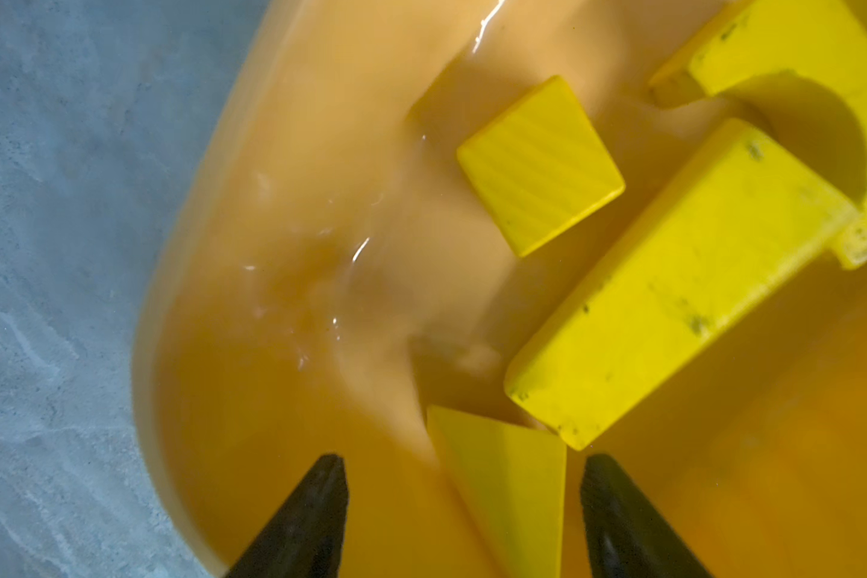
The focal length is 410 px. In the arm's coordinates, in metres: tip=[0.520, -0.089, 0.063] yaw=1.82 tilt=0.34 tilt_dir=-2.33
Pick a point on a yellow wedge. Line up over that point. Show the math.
Yellow wedge: pixel (508, 503)
Spot straight below the gripper: (488, 370)
Error right in the image: about 0.010 m
Error up in the image: about -0.023 m
Image right, in the arm's axes = (cos(yaw), sin(yaw)) = (cos(1.82), sin(1.82)) = (-0.247, 0.969)
Image up, in the arm's axes = (-sin(yaw), cos(yaw)) = (-0.969, -0.247)
Move = error right * image right + error up * image up = 0.010 * (-0.247, 0.969) + (-0.023) * (-0.969, -0.247) = (0.020, 0.015) m
Target = tip + move = (0.520, -0.089) + (0.020, 0.015) = (0.540, -0.074) m
Length of the move = sqrt(0.020^2 + 0.015^2) = 0.025 m
Lined up before the move (within 0.02 m)? 0.025 >= 0.02, so no
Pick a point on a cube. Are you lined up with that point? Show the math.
Cube: pixel (540, 164)
Spot straight below the gripper: (488, 370)
Error right in the image: about 0.016 m
Error up in the image: about 0.065 m
Image right, in the arm's axes = (cos(yaw), sin(yaw)) = (cos(1.82), sin(1.82)) = (-0.247, 0.969)
Image up, in the arm's axes = (-sin(yaw), cos(yaw)) = (-0.969, -0.247)
Move = error right * image right + error up * image up = 0.016 * (-0.247, 0.969) + 0.065 * (-0.969, -0.247) = (-0.067, -0.001) m
Target = tip + move = (0.520, -0.089) + (-0.067, -0.001) = (0.453, -0.090) m
Length of the move = sqrt((-0.067)^2 + (-0.001)^2) = 0.067 m
Lined up (within 0.02 m)? 0.067 >= 0.02, so no
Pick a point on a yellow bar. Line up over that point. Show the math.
Yellow bar: pixel (674, 277)
Spot straight below the gripper: (488, 370)
Error right in the image: about 0.050 m
Error up in the image: about 0.038 m
Image right, in the arm's axes = (cos(yaw), sin(yaw)) = (cos(1.82), sin(1.82)) = (-0.247, 0.969)
Image up, in the arm's axes = (-sin(yaw), cos(yaw)) = (-0.969, -0.247)
Move = error right * image right + error up * image up = 0.050 * (-0.247, 0.969) + 0.038 * (-0.969, -0.247) = (-0.049, 0.039) m
Target = tip + move = (0.520, -0.089) + (-0.049, 0.039) = (0.471, -0.050) m
Length of the move = sqrt((-0.049)^2 + 0.039^2) = 0.063 m
Lined up before the move (within 0.02 m)? 0.063 >= 0.02, so no
